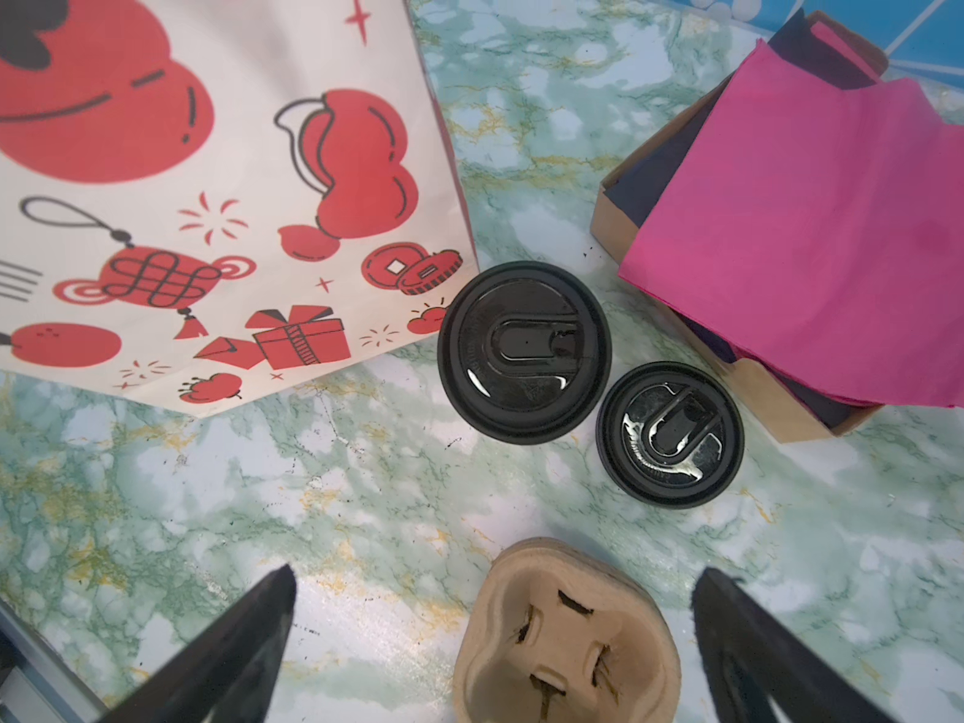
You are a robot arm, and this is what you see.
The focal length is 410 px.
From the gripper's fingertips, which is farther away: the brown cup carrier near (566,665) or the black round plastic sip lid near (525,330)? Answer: the brown cup carrier
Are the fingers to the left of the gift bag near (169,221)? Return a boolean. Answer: false
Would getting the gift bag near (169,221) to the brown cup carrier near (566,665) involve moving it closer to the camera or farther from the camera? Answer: farther
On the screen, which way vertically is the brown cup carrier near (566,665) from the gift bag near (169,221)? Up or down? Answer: down
